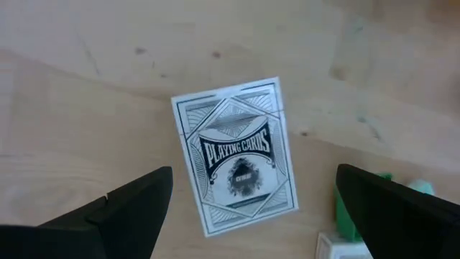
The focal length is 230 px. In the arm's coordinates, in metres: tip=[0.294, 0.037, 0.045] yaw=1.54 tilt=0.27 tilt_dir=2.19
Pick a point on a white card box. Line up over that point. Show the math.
White card box: pixel (240, 155)
Where the gripper would land: (235, 152)
Offset right in the image ≈ 0.002 m
Offset up in the image ≈ -0.002 m
Image right, in the arm's axes = (cos(yaw), sin(yaw)) = (cos(1.54), sin(1.54)) = (0.031, 1.000)
Image up, in the arm's axes = (-sin(yaw), cos(yaw)) = (-1.000, 0.031)
Move = offset right × image right + offset up × image up = 0.002 × (0.031, 1.000) + (-0.002) × (-1.000, 0.031) = (0.002, 0.002) m
New position = tip + move = (0.294, 0.037) + (0.002, 0.002) = (0.296, 0.039) m
Length of the move = √(0.002² + 0.002²) = 0.003 m
Lined up before moving (within 0.02 m)? 0.003 < 0.02, so yes
